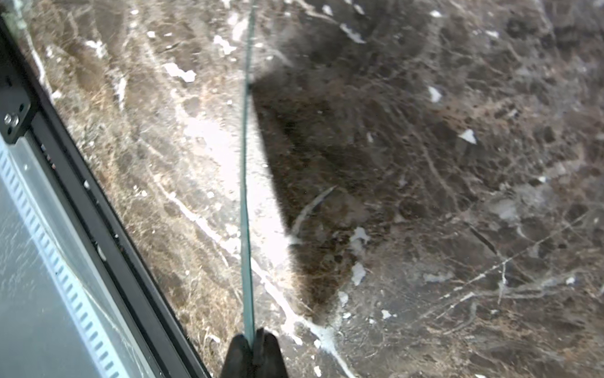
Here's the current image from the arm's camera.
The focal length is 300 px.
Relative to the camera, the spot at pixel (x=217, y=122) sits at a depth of 226 millimeters.
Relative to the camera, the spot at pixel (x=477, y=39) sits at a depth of 177 millimeters.
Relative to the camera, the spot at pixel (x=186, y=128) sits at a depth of 235 millimeters.
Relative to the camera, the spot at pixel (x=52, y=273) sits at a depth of 306 millimeters.
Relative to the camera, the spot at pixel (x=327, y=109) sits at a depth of 203 millimeters.
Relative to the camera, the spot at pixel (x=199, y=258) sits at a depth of 248 millimeters.
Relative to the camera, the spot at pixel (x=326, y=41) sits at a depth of 197 millimeters.
